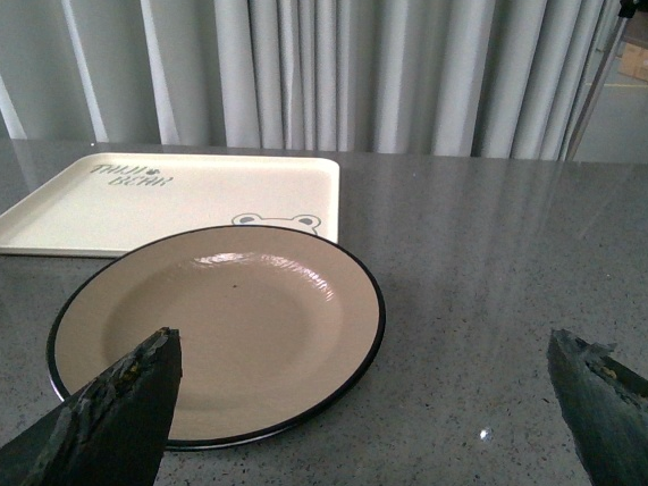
### Give me the depth of the plate at (228, 326).
33.1 cm

### What's the camera depth reading for pixel (157, 112)?
73.7 cm

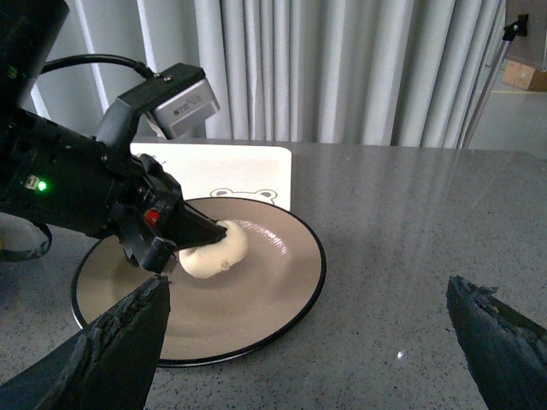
### Give me the depth of the plate at (255, 308).
29.0 cm

### What's the camera depth reading for the bun at (217, 252)?
30.0 cm

